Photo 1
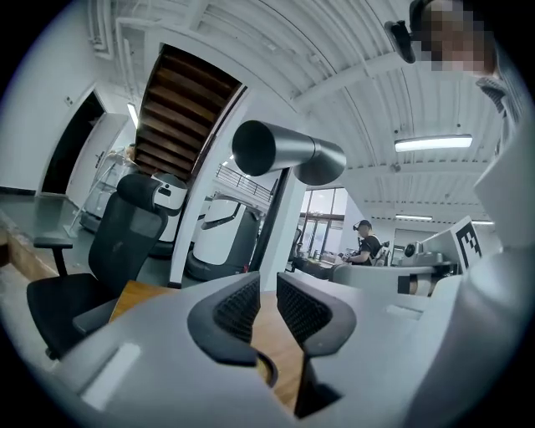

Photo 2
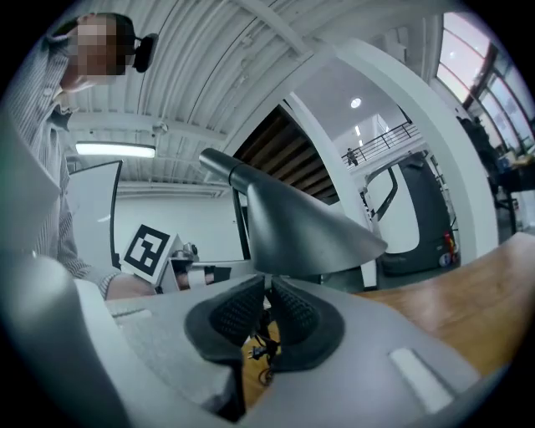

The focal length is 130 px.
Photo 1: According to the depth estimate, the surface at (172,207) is 1.38 metres from the camera.
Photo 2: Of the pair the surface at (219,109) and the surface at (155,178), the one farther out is the surface at (155,178).
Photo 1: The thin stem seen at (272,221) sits 0.14 metres from the camera.
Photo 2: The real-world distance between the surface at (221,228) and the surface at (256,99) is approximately 2.89 metres.
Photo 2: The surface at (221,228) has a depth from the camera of 3.23 metres.
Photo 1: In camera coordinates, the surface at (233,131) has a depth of 1.19 metres.
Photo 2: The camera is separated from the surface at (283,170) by 2.53 metres.
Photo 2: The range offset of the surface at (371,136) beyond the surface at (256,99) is 3.38 metres.
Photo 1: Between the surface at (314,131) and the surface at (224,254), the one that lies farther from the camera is the surface at (314,131).
